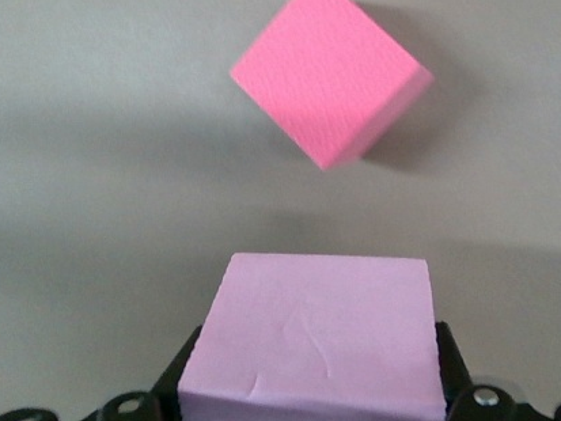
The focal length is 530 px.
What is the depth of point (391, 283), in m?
0.151
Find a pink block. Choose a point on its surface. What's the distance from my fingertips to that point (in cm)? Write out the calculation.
Where the fingertips would meet: at (323, 342), depth: about 16.4 cm
Pink block: at (325, 71), depth: about 21.6 cm
Ahead = object depth - fingertip depth = 21.6 - 16.4 = 5.2 cm
Right of the fingertips: about -0.3 cm
Down from the fingertips: about -9.3 cm
Straight-line distance = sqrt(ahead^2 + right^2 + down^2) = sqrt(5.2^2 + (-0.3)^2 + (-9.3)^2) = 10.7 cm
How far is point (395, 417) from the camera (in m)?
0.112
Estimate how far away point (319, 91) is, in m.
0.217
